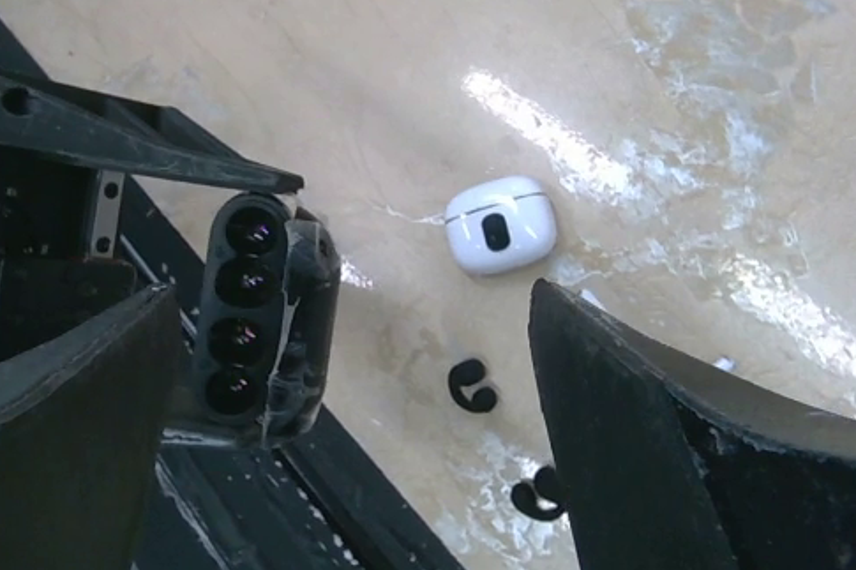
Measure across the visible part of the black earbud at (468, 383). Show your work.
Real size ~ 2.5 cm
Opposite edges: (460, 364), (481, 411)
Size in the image = sqrt((481 - 460)**2 + (411 - 364)**2) = 51 px
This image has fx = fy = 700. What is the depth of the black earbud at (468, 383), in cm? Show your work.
Depth = focal length * real size / size in the image = 700 * 2.5 / 51 = 34.3 cm
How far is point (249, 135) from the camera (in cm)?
44.7
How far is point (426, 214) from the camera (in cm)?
38.1
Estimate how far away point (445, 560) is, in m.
0.337
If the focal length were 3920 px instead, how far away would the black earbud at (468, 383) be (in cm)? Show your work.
Depth = focal length * real size / size in the image = 3920 * 2.5 / 51 = 192.2 cm
